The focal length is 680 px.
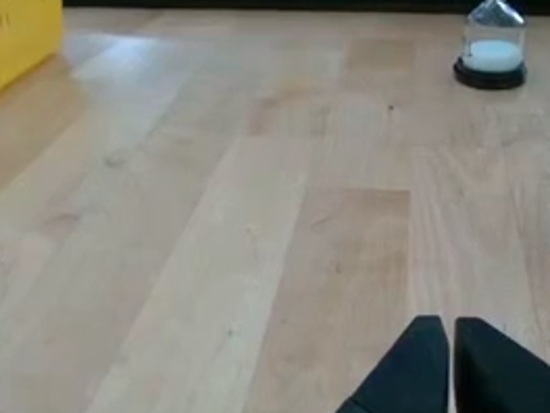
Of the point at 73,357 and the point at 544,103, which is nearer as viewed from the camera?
the point at 73,357

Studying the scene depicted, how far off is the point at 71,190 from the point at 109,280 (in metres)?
0.08

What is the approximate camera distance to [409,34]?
49.3 cm

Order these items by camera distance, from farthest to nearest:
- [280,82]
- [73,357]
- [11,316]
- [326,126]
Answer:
1. [280,82]
2. [326,126]
3. [11,316]
4. [73,357]

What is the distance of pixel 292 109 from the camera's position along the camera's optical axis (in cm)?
39.1

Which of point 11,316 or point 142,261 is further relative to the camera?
point 142,261

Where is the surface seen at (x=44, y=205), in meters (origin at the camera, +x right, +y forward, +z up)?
(-0.100, 0.319, 0.000)

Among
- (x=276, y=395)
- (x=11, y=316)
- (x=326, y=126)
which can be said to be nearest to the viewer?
(x=276, y=395)

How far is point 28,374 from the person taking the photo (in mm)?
228

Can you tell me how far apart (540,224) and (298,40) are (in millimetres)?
269

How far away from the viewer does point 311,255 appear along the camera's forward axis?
26.9cm

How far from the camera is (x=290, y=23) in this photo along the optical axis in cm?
52.7

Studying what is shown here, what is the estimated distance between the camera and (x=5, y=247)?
293 mm

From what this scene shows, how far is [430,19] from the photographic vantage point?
0.52m

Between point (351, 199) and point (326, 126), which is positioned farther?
point (326, 126)

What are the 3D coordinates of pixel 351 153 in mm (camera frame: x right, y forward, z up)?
(39, 341, 27)

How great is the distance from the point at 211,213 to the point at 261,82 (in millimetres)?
151

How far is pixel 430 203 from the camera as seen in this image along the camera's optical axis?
0.29m

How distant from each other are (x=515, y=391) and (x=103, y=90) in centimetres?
39.3

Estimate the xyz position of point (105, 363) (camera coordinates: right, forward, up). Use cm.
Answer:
(-5.4, 22.9, -5.1)

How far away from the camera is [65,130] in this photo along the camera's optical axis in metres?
0.39

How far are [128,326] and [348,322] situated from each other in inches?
3.00

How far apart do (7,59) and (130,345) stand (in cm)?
26.5
